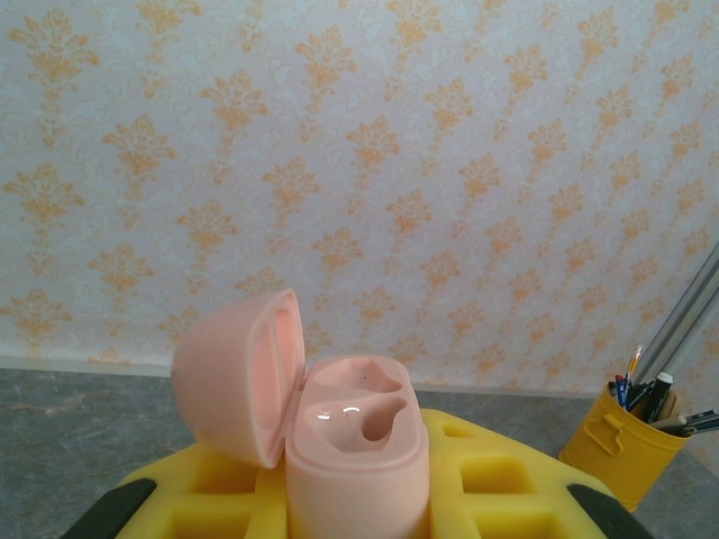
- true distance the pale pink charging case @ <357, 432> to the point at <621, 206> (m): 0.664
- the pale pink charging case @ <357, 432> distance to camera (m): 0.071
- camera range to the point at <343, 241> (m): 0.503
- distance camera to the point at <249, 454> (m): 0.061
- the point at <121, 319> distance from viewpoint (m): 0.462
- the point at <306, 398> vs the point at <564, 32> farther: point at <564, 32>
